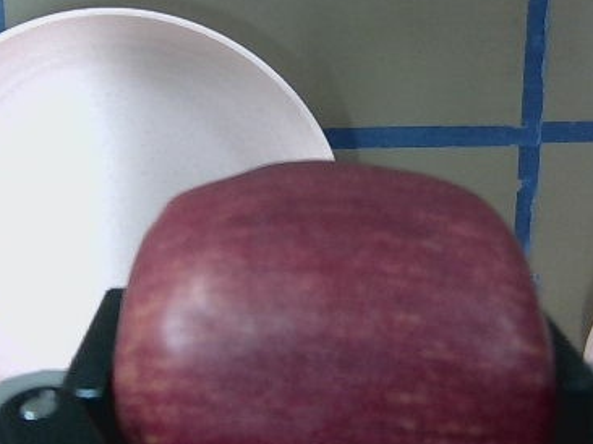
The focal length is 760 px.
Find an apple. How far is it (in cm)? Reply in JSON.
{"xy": [332, 363], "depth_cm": 11.2}
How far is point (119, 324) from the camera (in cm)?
13.2
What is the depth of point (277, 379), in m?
0.112
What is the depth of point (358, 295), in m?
0.117
